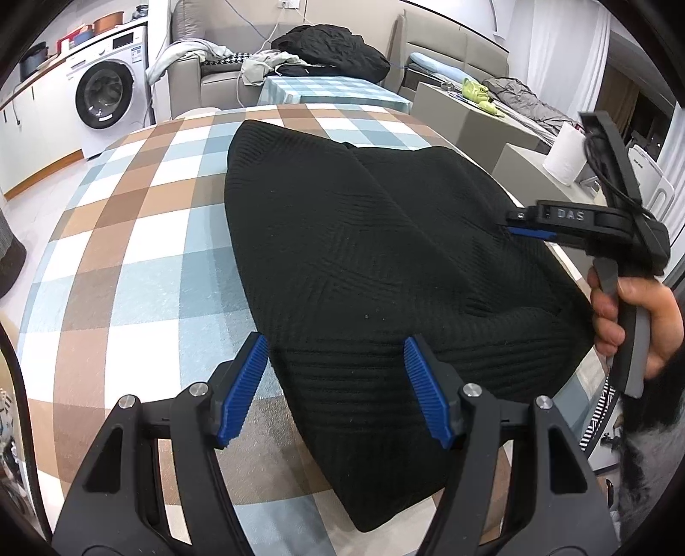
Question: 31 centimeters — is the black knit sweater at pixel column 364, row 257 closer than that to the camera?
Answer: yep

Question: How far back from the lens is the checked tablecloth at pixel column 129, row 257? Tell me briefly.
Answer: Roughly 21 centimeters.

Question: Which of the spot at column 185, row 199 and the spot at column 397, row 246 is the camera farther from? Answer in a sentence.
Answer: The farther one is the spot at column 185, row 199.

